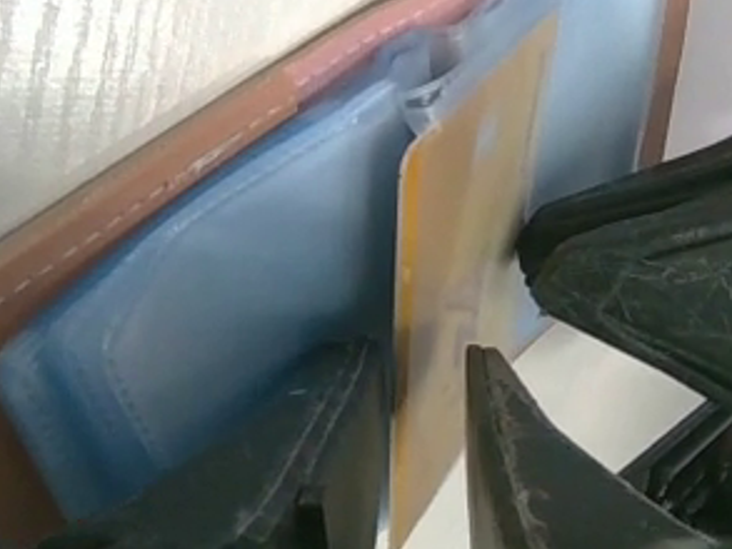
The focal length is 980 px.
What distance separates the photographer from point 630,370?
0.31 metres

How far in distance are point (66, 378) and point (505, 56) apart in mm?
80

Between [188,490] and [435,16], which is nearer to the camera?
[188,490]

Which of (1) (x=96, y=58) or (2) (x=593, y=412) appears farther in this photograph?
(2) (x=593, y=412)

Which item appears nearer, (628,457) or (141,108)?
(141,108)

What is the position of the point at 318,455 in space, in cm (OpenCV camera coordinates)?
(-0.4, 1.8, 9.7)

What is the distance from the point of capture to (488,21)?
141mm

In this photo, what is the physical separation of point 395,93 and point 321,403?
44 millimetres

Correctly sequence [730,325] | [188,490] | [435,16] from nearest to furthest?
[188,490]
[435,16]
[730,325]

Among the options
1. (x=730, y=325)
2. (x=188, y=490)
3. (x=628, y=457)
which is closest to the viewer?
(x=188, y=490)

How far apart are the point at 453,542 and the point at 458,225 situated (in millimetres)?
117

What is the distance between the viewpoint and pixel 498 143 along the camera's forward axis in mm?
156

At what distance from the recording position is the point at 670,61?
199 mm

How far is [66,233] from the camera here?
0.10 meters

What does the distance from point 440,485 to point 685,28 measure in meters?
0.11

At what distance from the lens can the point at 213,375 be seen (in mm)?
126

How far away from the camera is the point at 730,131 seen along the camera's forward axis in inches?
10.81

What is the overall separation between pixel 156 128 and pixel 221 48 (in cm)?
1.2

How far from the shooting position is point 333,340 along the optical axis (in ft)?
0.48

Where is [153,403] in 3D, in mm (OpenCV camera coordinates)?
(-25, 15, 120)

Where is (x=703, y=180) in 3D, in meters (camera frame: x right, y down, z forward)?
(0.062, -0.017, 0.176)

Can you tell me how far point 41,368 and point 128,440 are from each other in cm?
1.8

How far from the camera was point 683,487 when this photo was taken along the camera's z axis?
1.436ft
